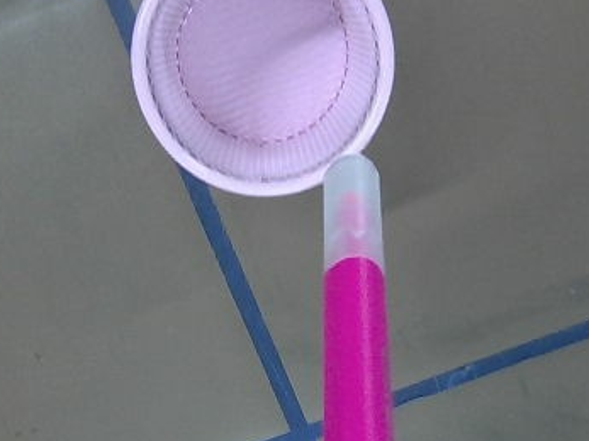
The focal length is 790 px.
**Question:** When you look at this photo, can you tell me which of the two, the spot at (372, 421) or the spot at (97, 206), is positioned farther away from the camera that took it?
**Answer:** spot at (97, 206)

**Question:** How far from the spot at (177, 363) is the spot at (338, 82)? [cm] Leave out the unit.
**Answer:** 16.4

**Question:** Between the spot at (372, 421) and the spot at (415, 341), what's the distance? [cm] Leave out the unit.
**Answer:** 24.8

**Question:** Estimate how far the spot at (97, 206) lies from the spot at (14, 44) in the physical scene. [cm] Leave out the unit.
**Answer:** 8.1

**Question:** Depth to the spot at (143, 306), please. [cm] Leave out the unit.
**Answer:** 39.8

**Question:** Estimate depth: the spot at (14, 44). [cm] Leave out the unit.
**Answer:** 36.7

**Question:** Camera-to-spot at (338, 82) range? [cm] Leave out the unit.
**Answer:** 37.0

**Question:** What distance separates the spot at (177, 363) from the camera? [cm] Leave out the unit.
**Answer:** 40.6

